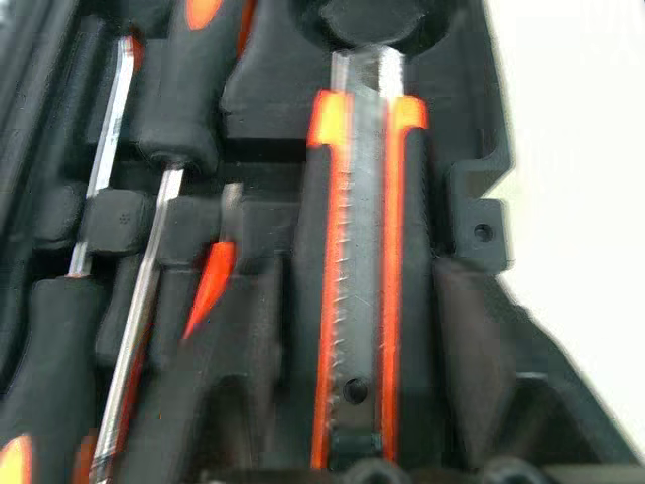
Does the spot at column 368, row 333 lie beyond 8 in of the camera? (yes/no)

No

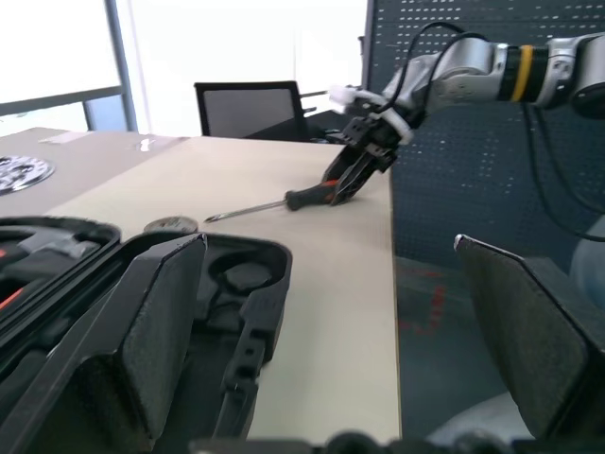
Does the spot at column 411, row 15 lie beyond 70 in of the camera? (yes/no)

No

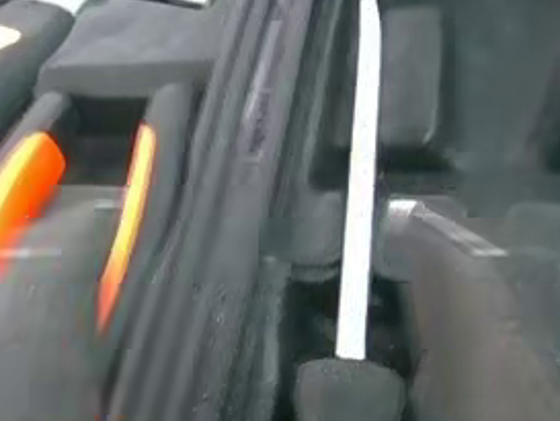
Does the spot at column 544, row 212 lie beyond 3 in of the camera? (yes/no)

Yes

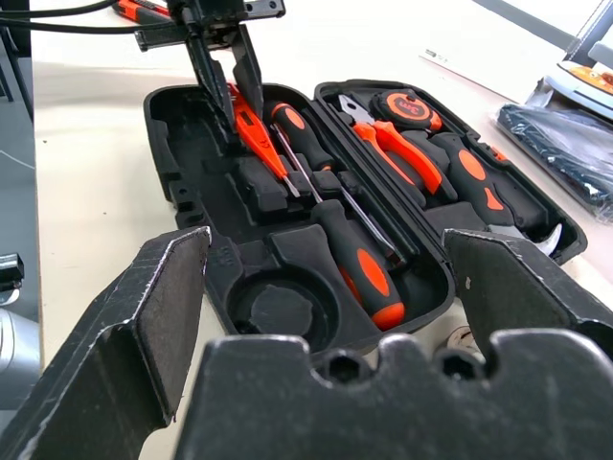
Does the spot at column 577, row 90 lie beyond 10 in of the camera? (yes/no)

Yes

